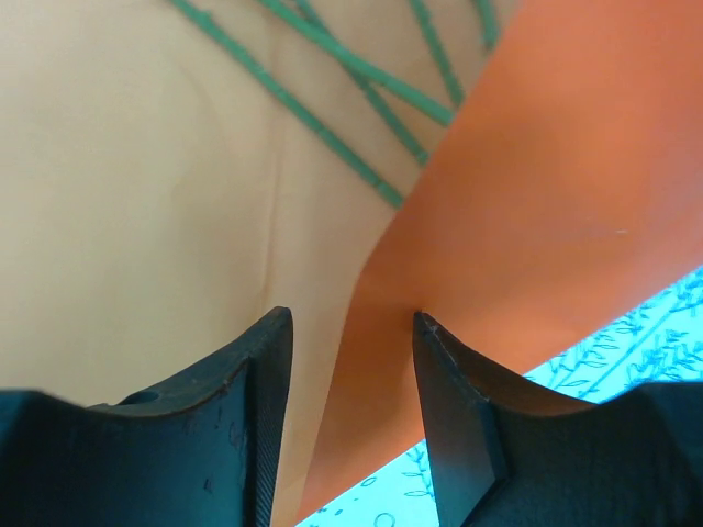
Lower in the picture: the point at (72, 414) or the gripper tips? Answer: the point at (72, 414)
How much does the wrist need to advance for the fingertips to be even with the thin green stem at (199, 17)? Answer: 4 in
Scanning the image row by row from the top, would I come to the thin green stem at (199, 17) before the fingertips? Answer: yes
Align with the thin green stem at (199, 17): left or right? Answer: left
